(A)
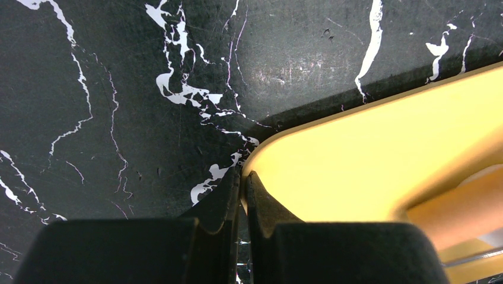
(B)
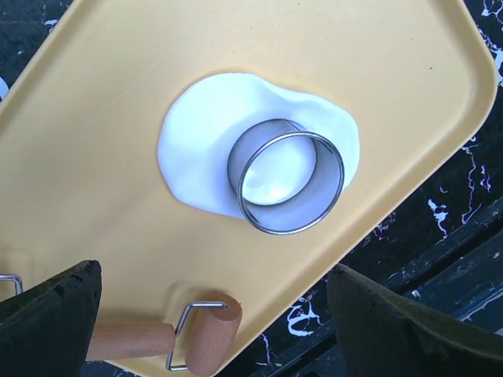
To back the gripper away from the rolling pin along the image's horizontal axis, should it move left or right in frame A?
left
